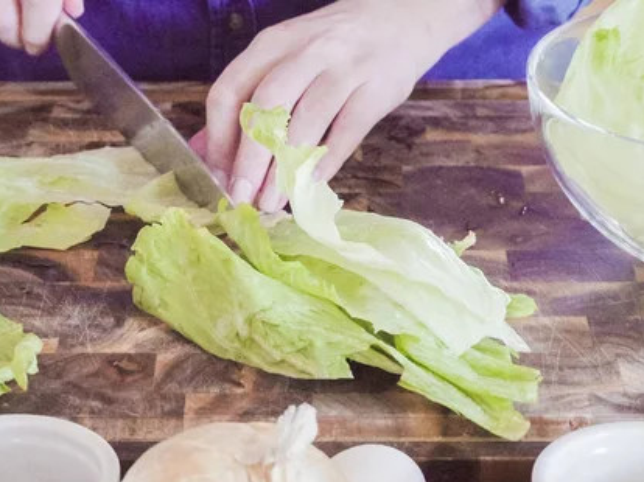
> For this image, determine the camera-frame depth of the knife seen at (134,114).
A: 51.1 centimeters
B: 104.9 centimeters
B: 104.9 centimeters
